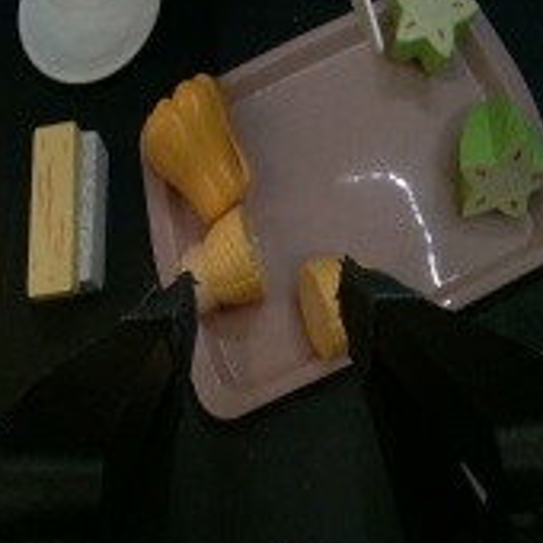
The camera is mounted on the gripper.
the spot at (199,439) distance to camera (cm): 24.2
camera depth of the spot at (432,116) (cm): 27.1
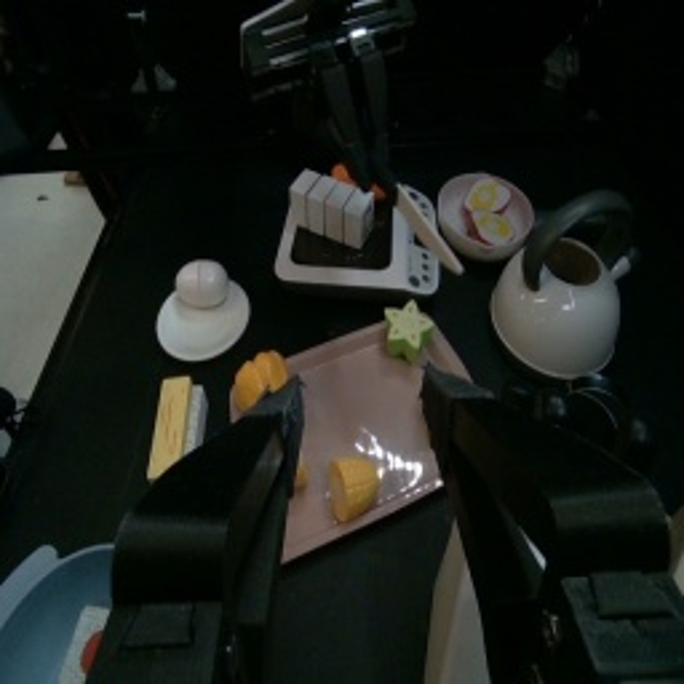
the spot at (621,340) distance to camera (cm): 39.9
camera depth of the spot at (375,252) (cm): 43.3
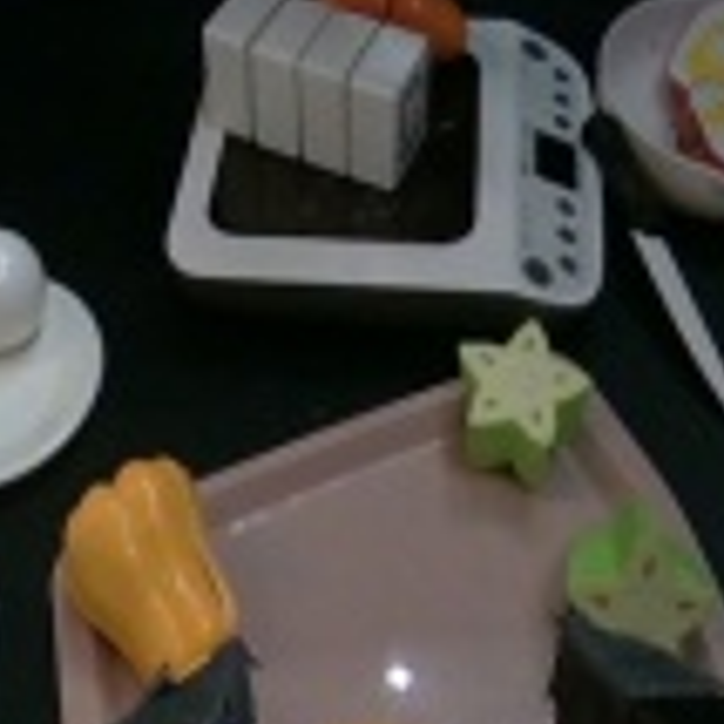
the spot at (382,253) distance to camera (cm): 40.9
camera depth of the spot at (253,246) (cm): 41.3
